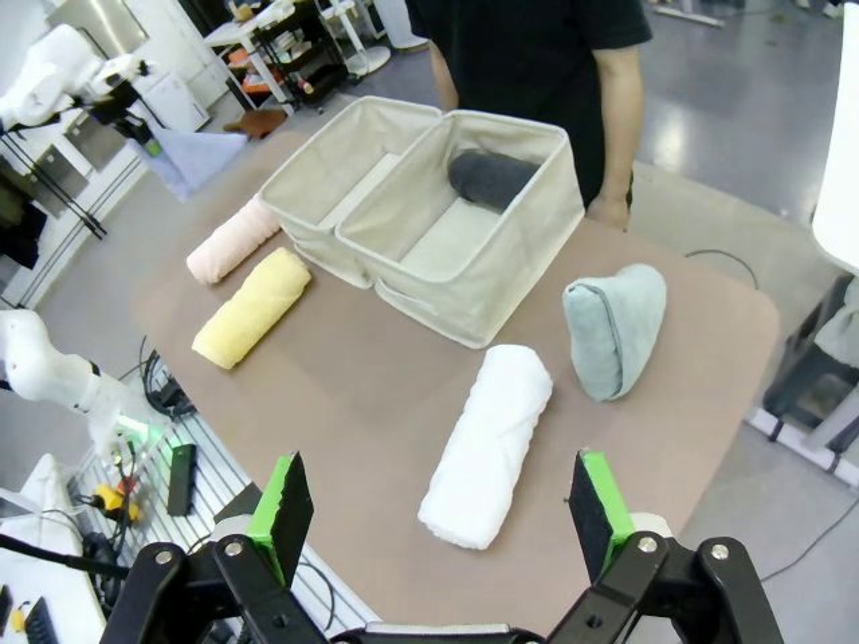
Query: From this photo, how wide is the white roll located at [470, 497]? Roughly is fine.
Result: 8 centimetres
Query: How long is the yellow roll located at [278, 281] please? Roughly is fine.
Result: 22 centimetres
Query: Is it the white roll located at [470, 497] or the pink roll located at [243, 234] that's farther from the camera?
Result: the pink roll
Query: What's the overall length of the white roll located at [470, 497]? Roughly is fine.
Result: 22 centimetres
